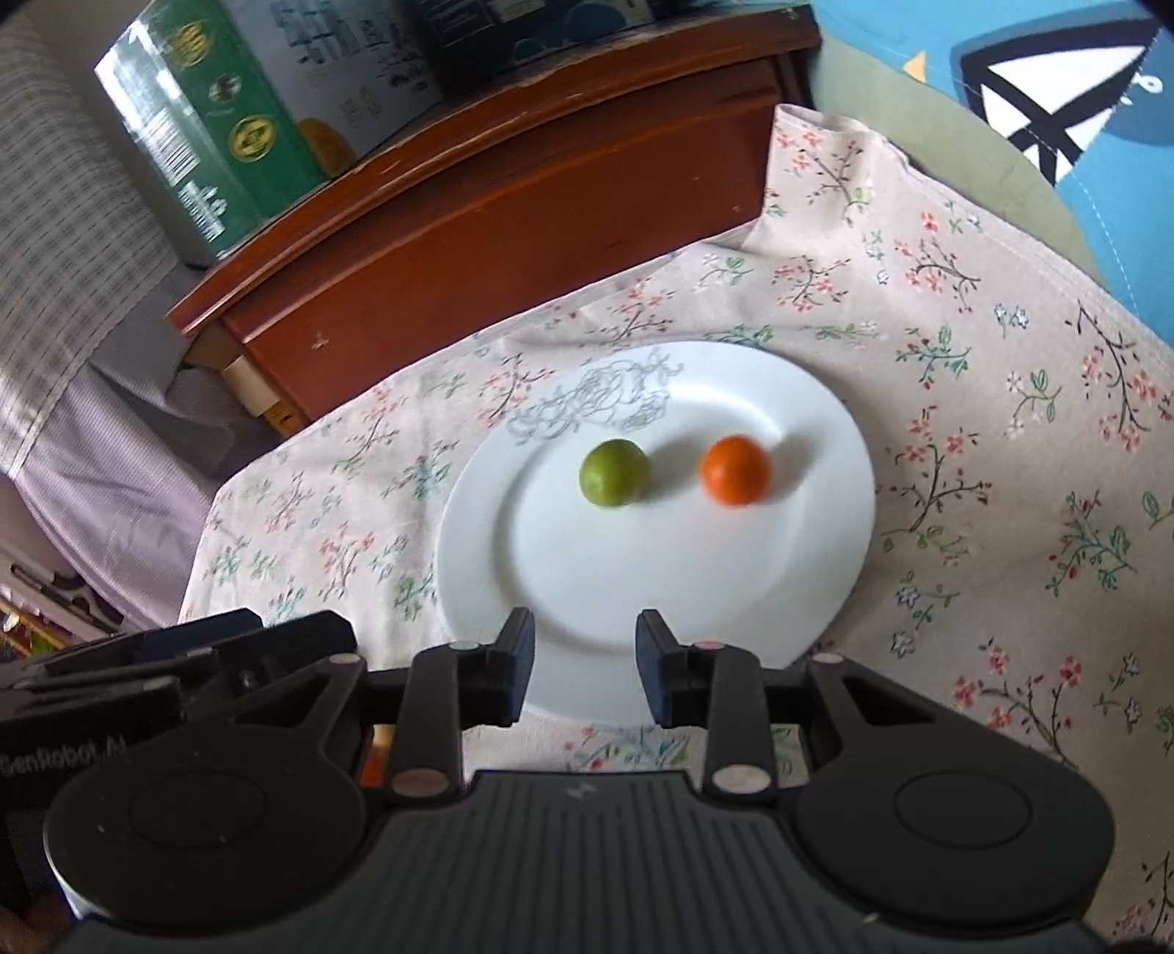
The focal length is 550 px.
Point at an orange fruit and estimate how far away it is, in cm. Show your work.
Pixel: (735, 468)
Endpoints: (699, 470), (770, 470)
Size in pixels = 770 - 699 = 71 px
Real size ~ 3.0 cm
Depth = focal length * real size / size in pixels = 550 * 3.0 / 71 = 23.2 cm
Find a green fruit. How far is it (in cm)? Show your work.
Pixel: (613, 475)
Endpoints: (579, 472), (649, 472)
Size in pixels = 649 - 579 = 70 px
Real size ~ 3.1 cm
Depth = focal length * real size / size in pixels = 550 * 3.1 / 70 = 24.4 cm
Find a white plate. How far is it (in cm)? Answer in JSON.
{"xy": [760, 577], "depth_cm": 20.2}
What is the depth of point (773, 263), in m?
0.308
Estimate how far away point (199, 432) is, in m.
0.513
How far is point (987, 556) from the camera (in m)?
0.166
